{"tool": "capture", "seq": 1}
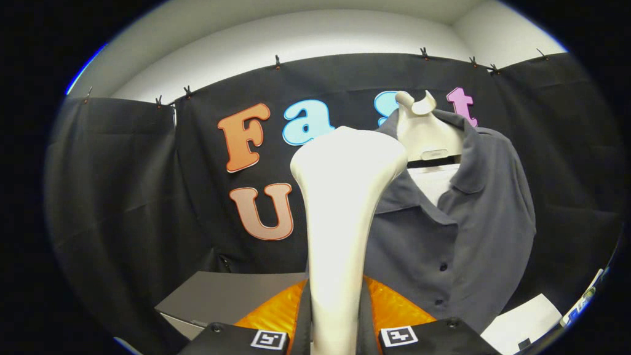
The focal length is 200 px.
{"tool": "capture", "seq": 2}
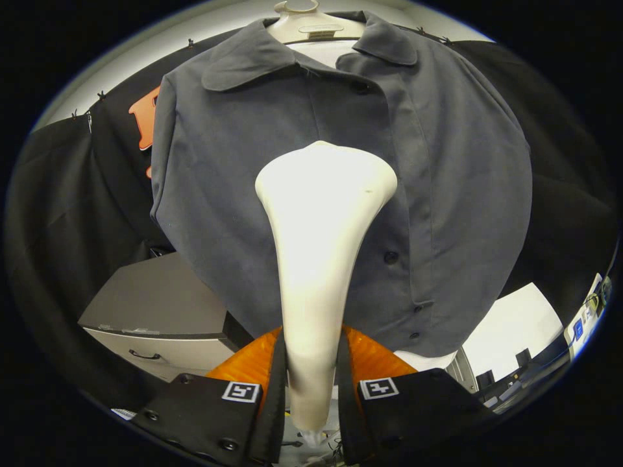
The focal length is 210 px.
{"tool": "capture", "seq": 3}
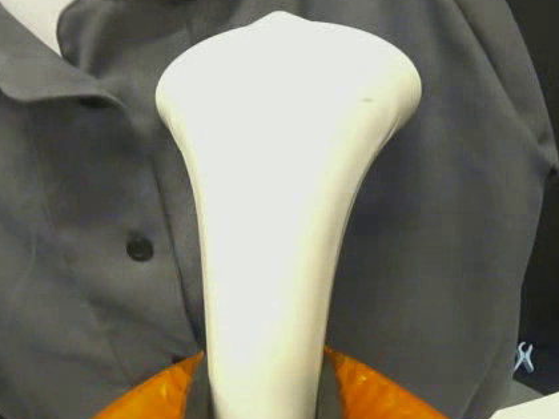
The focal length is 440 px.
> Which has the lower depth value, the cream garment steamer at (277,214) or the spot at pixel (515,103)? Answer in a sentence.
In the depth comparison of the cream garment steamer at (277,214) and the spot at pixel (515,103), the closer one is the cream garment steamer at (277,214).
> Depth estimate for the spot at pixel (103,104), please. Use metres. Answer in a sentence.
The estimated depth of the spot at pixel (103,104) from the camera is 0.189 m.
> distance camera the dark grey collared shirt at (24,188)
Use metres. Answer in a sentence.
The camera sees the dark grey collared shirt at (24,188) at a depth of 0.214 m.
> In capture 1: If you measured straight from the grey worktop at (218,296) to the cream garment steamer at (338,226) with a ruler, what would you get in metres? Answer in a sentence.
The distance of the grey worktop at (218,296) from the cream garment steamer at (338,226) is about 0.612 m.
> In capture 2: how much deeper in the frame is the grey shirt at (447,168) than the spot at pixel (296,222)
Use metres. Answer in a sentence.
Along the depth axis, the grey shirt at (447,168) lies beyond the spot at pixel (296,222) by 0.056 m.
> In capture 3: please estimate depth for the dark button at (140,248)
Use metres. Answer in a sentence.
Measured from the camera, the dark button at (140,248) is 0.232 m away.
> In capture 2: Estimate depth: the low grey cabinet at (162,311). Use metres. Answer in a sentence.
The distance from the camera to the low grey cabinet at (162,311) comes out to 0.287 m.
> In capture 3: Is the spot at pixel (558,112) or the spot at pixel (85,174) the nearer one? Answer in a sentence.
Between the spot at pixel (558,112) and the spot at pixel (85,174), the one more in the foreground is the spot at pixel (85,174).
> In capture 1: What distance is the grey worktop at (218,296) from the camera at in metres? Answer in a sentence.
The range from the camera to the grey worktop at (218,296) is 0.465 m.
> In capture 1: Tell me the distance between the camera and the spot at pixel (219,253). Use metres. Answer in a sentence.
The image puts the spot at pixel (219,253) at a depth of 1.130 m.
